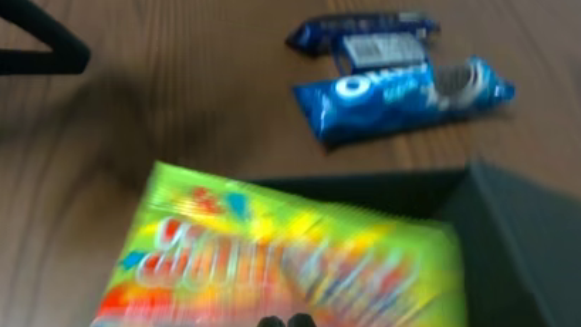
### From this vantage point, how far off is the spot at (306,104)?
36 centimeters.

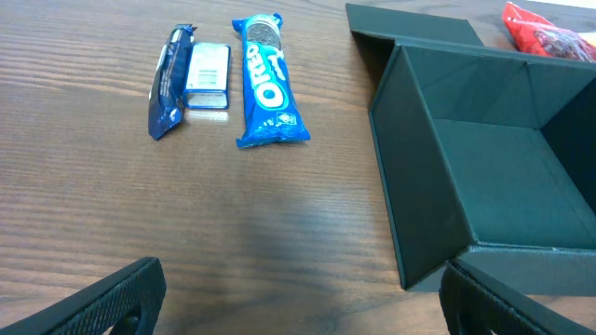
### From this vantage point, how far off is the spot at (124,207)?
22 centimeters.

